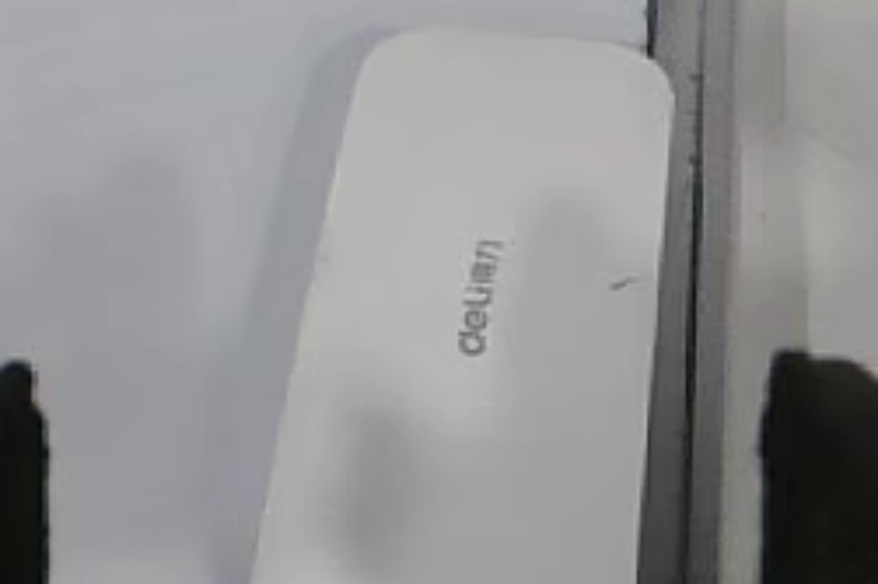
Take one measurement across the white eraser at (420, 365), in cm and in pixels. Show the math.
Real size: about 6.0 cm
Edge pixels: (293, 345), (649, 402)
Size in pixels = sqrt((649 - 293)^2 + (402 - 345)^2) = 361 px
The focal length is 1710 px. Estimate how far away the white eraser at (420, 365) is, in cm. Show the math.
Depth = focal length * real size / size in pixels = 1710 * 6.0 / 361 = 28.4 cm
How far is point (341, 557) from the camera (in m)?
0.272
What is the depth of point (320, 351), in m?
0.290
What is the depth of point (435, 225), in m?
0.303
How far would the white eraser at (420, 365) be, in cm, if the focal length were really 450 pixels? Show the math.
Depth = focal length * real size / size in pixels = 450 * 6.0 / 361 = 7.5 cm
